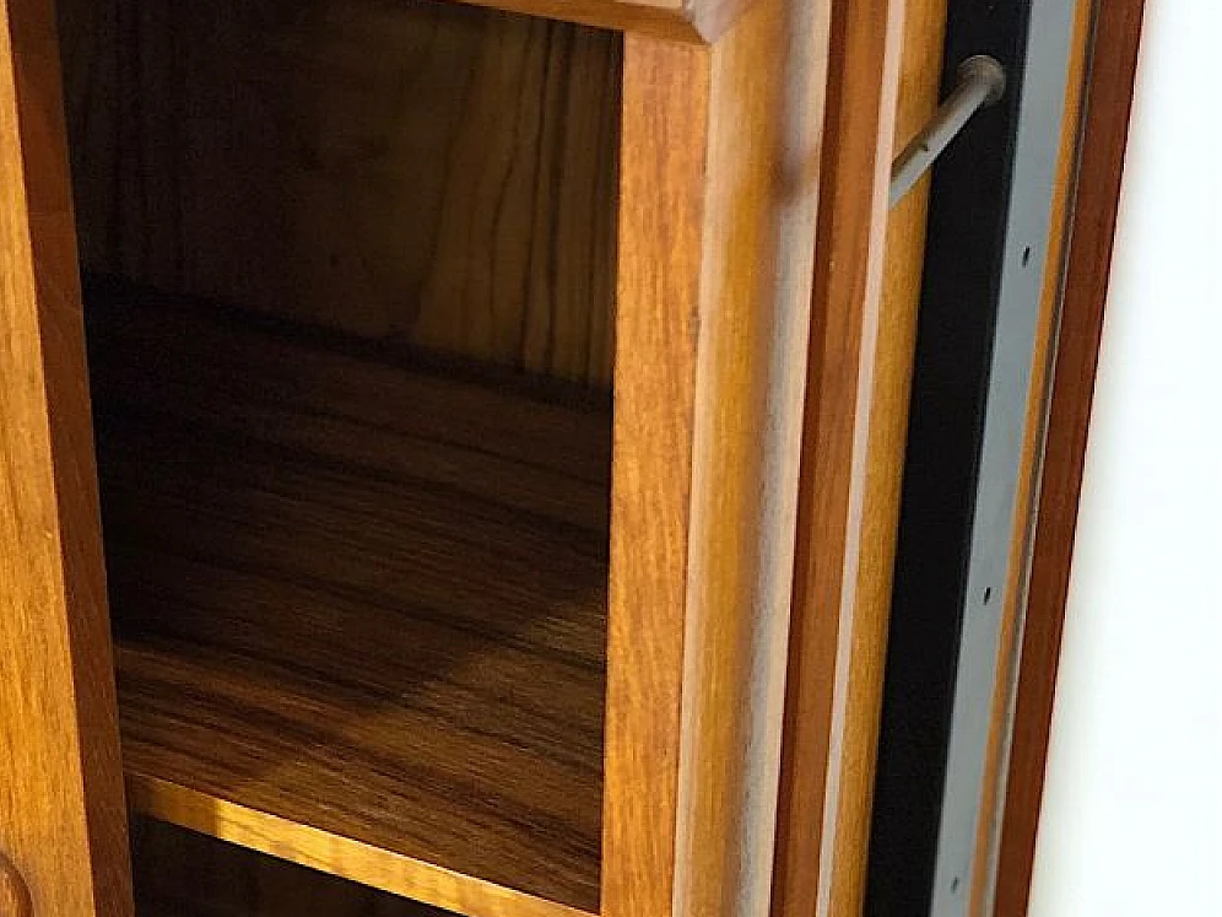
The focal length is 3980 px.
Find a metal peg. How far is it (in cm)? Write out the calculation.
Location: (949, 120)
Opposite edges: (890, 203), (994, 63)
Size in pixels = √((994 − 890)² + (203 − 63)²) = 174 px
True size ≈ 3.6 cm
Depth = focal length × true size ÷ size in pixels = 3980 × 3.6 ÷ 174 = 82.3 cm
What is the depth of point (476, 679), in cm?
88.8
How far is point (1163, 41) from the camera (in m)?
0.921
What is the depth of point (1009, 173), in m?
0.842
